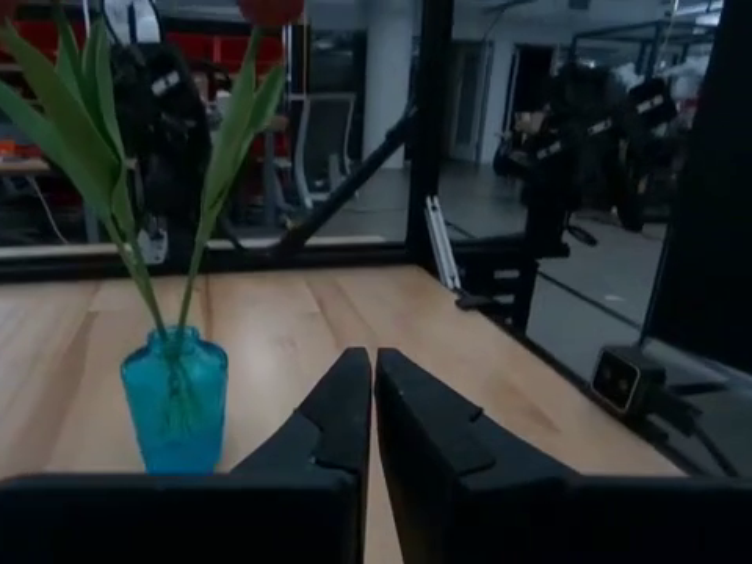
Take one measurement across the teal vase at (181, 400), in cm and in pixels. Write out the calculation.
Physical size ≈ 6.4 cm
Edges: (127, 400), (226, 400)
Size in pixels = 226 − 127 = 99 px
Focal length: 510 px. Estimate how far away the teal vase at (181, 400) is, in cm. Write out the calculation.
Depth = focal length × physical size ÷ size in pixels = 510 × 6.4 ÷ 99 = 33.0 cm
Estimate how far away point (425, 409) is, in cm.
7.6
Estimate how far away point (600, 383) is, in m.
0.44
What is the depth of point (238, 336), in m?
0.55
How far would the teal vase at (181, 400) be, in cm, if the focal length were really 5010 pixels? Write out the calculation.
Depth = focal length × physical size ÷ size in pixels = 5010 × 6.4 ÷ 99 = 323.9 cm
